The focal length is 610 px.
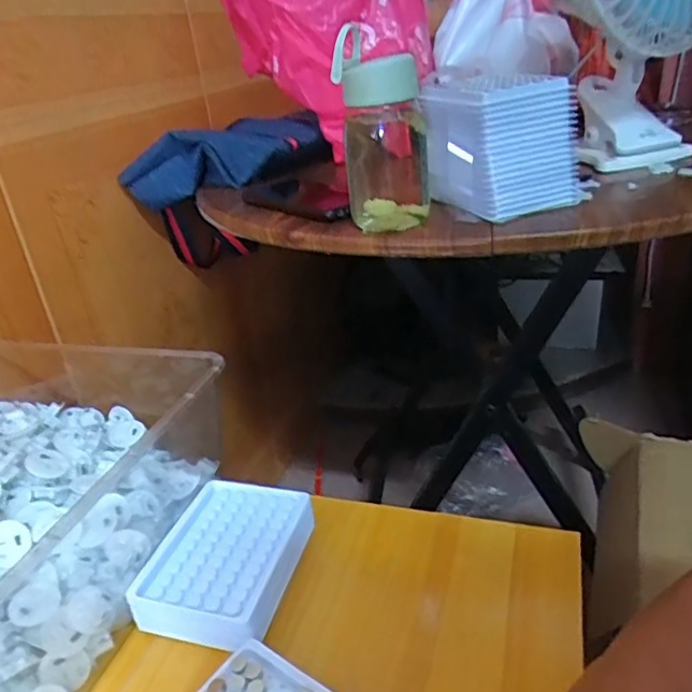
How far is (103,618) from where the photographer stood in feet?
1.392

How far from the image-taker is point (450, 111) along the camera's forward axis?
0.521m

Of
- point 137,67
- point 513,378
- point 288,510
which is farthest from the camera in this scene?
point 513,378

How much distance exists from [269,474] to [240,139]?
81.6 centimetres

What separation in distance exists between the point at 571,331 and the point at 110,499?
4.459 ft

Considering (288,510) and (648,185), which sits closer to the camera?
(288,510)

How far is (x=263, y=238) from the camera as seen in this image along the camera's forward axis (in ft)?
1.994

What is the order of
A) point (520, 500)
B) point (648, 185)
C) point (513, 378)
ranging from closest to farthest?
1. point (648, 185)
2. point (520, 500)
3. point (513, 378)

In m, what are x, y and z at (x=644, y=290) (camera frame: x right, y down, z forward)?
(0.711, -0.132, 1.447)

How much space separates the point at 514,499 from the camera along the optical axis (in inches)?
47.06

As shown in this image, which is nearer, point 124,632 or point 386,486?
point 124,632

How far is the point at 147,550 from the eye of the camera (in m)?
0.460

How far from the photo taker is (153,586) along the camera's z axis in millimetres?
446

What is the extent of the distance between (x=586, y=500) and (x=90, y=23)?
1.247m

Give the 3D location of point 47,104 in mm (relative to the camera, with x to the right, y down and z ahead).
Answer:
(-339, -274, 690)

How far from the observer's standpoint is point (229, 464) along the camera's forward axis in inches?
51.15

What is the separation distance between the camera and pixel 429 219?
57.5 centimetres

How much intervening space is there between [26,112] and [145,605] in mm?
538

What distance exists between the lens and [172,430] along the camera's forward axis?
0.611 meters

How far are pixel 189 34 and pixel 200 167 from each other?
277 millimetres

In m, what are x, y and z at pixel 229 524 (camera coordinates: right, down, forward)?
(-0.096, 0.148, 0.501)

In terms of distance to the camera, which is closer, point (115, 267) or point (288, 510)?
point (288, 510)
